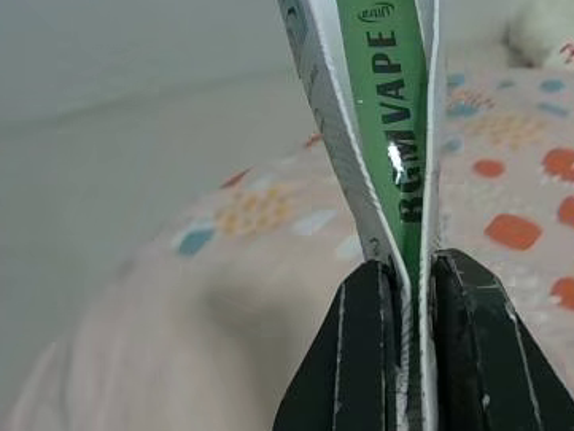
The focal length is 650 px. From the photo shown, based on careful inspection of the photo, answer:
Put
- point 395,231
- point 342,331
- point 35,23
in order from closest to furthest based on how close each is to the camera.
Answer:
point 342,331 < point 395,231 < point 35,23

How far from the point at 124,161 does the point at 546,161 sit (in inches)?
22.14

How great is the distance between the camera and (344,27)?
0.429 ft

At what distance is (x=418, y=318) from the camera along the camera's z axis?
93 millimetres

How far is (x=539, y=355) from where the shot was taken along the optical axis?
0.075 meters

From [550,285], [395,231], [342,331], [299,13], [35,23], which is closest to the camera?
[342,331]

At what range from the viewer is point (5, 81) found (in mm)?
891

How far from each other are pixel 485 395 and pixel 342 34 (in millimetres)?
82

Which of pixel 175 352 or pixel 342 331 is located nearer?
pixel 342 331

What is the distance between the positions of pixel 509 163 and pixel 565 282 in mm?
108

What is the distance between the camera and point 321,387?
0.076 m

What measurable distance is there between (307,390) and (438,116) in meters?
0.066

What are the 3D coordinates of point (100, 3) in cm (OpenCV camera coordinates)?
(-22.6, -26.0, 83.8)

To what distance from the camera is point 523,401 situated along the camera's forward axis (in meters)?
0.070

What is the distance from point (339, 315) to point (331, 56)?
0.207 ft

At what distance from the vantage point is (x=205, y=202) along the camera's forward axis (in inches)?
17.66

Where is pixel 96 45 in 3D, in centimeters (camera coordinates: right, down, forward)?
(-24.1, -21.7, 86.9)

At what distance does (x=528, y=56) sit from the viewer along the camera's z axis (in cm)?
82.2

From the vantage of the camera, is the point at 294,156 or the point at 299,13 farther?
the point at 294,156

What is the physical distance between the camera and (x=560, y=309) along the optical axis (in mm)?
326

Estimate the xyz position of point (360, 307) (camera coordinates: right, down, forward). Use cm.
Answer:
(1.0, 1.2, 8.4)

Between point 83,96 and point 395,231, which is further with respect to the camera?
point 83,96

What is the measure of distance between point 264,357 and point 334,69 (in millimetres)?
237
